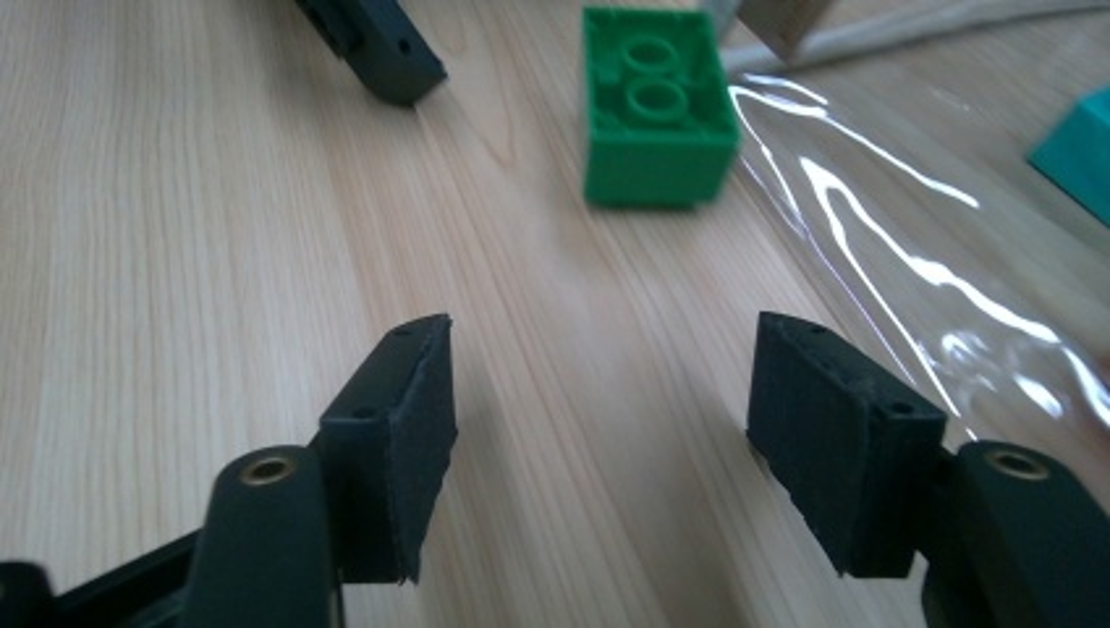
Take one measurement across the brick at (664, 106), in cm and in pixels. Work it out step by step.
True span: about 3.0 cm
Endpoints: (589, 108), (730, 105)
Apparent span = sqrt((730 - 589)^2 + (108 - 105)^2) = 141 px
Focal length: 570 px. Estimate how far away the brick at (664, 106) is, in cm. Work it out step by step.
Distance = focal length * true span / apparent span = 570 * 3.0 / 141 = 12.1 cm
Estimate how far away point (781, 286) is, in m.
0.125
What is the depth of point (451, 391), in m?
0.088
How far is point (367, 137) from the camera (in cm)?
14.7
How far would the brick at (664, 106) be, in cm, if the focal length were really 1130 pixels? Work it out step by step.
Distance = focal length * true span / apparent span = 1130 * 3.0 / 141 = 24.0 cm
